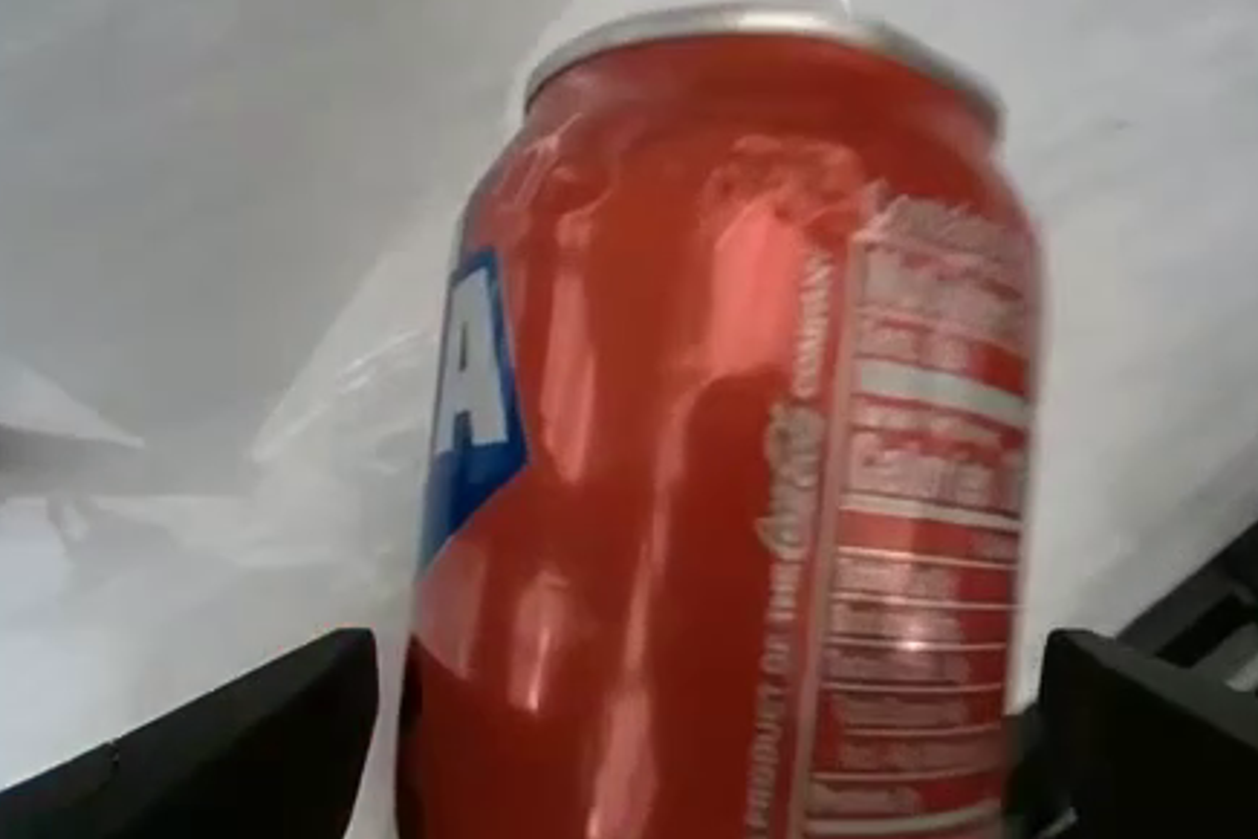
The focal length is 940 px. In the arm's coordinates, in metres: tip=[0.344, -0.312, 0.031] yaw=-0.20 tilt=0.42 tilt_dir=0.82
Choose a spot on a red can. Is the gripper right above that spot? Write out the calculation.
Red can: at (718, 591)
Spot straight below the gripper: (702, 667)
Error right in the image ~ -0.010 m
Error up in the image ~ 0.012 m
Image right, in the arm's axes = (cos(yaw), sin(yaw)) = (cos(-0.20), sin(-0.20)) = (0.980, -0.199)
Image up, in the arm's axes = (-sin(yaw), cos(yaw)) = (0.199, 0.980)
Move = error right * image right + error up * image up = -0.010 * (0.980, -0.199) + 0.012 * (0.199, 0.980) = (-0.007, 0.014) m
Goal = tip + move = (0.344, -0.312) + (-0.007, 0.014) = (0.337, -0.298) m
Distance to move = sqrt((-0.007)**2 + 0.014**2) = 0.016 m
Lined up (within 0.02 m)? 0.016 < 0.02, so yes
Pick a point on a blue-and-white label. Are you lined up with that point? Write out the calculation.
Blue-and-white label: at (475, 461)
Spot straight below the gripper: (702, 667)
Error right in the image ~ -0.028 m
Error up in the image ~ 0.023 m
Image right, in the arm's axes = (cos(yaw), sin(yaw)) = (cos(-0.20), sin(-0.20)) = (0.980, -0.199)
Image up, in the arm's axes = (-sin(yaw), cos(yaw)) = (0.199, 0.980)
Move = error right * image right + error up * image up = -0.028 * (0.980, -0.199) + 0.023 * (0.199, 0.980) = (-0.023, 0.028) m
Goal = tip + move = (0.344, -0.312) + (-0.023, 0.028) = (0.321, -0.284) m
Distance to move = sqrt((-0.023)**2 + 0.028**2) = 0.036 m
Lined up (within 0.02 m)? 0.036 >= 0.02, so no
